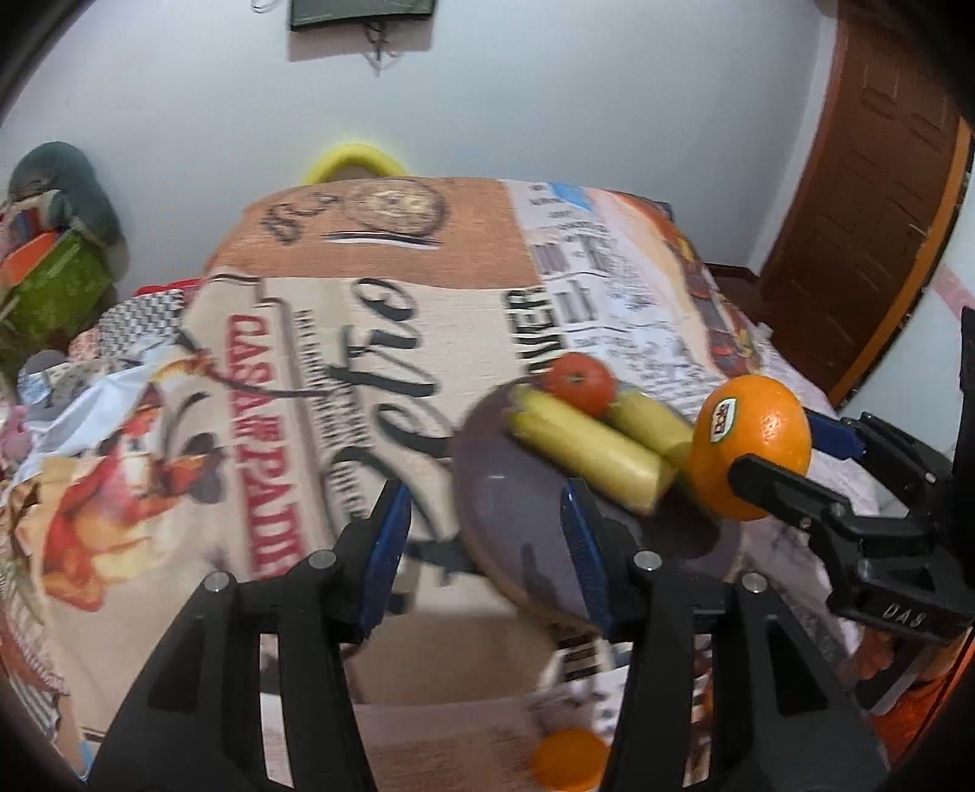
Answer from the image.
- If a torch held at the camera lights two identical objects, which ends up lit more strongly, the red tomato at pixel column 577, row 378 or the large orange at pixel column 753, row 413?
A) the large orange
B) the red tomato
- A)
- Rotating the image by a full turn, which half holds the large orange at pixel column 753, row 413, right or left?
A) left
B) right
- B)
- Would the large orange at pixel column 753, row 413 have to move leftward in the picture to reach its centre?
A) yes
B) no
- A)
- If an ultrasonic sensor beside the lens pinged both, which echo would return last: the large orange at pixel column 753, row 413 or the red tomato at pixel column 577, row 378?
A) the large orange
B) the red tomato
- B)
